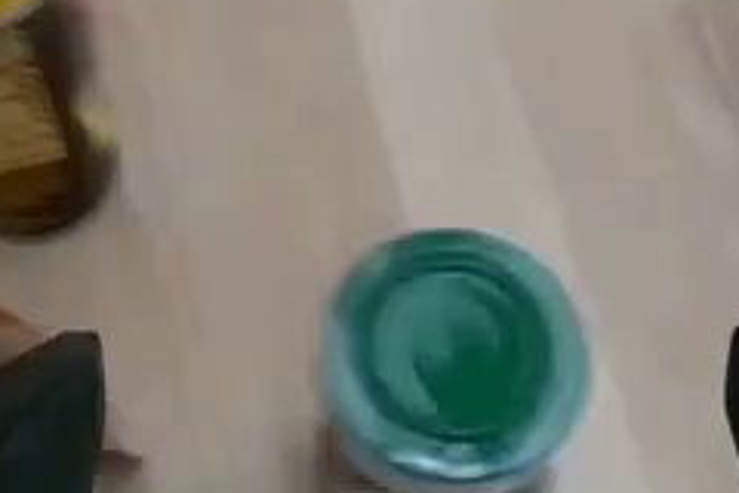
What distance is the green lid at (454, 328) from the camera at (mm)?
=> 166 millimetres
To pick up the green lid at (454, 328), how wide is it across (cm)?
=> 4.2 centimetres
